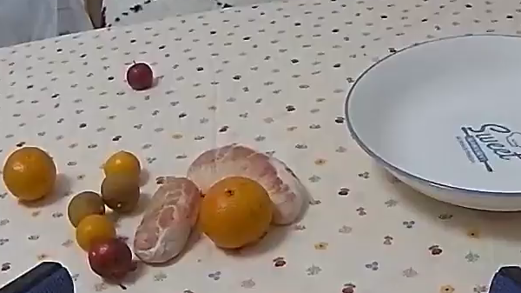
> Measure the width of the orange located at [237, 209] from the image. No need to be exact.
40 millimetres
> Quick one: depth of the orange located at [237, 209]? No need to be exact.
361 millimetres
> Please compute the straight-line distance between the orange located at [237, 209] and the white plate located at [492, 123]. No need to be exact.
201 millimetres
